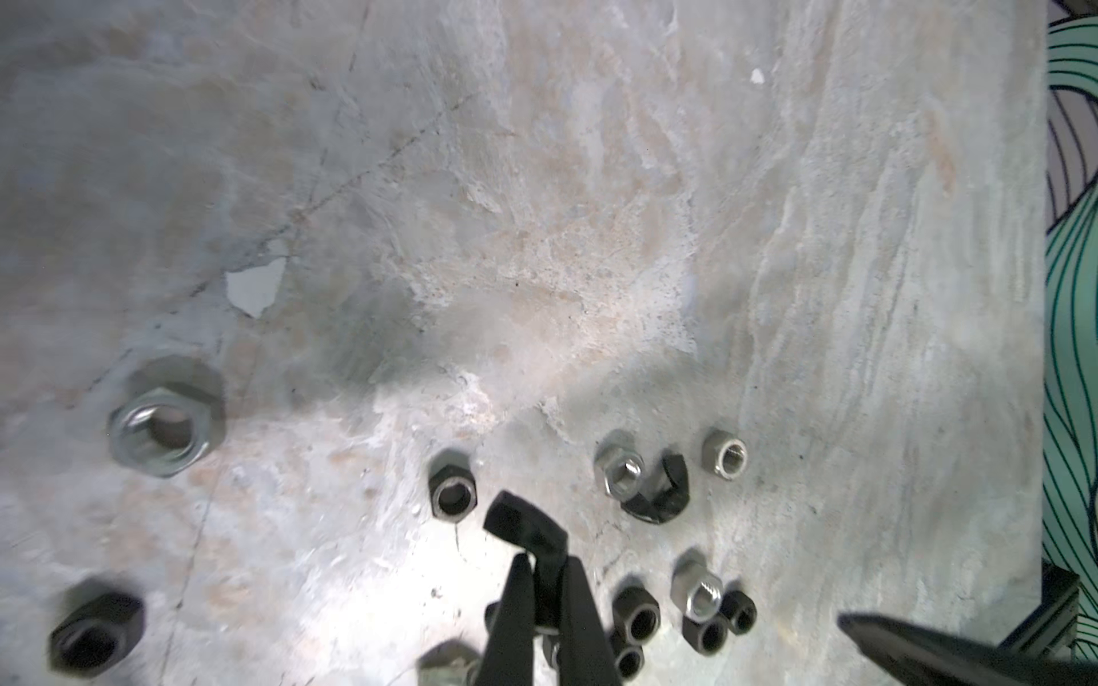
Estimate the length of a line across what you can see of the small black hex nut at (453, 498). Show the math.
True span ≈ 2.1 cm
Edge pixels: (449, 465), (457, 522)
Span in the image = sqrt((457 - 449)^2 + (522 - 465)^2) = 58 px
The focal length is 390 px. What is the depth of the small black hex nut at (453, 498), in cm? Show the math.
Distance = focal length * true span / span in the image = 390 * 2.1 / 58 = 14.1 cm
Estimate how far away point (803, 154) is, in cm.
21.6
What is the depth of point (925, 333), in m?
0.270
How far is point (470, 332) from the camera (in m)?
0.157
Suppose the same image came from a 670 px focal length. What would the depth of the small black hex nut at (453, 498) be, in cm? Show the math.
Distance = focal length * true span / span in the image = 670 * 2.1 / 58 = 24.3 cm
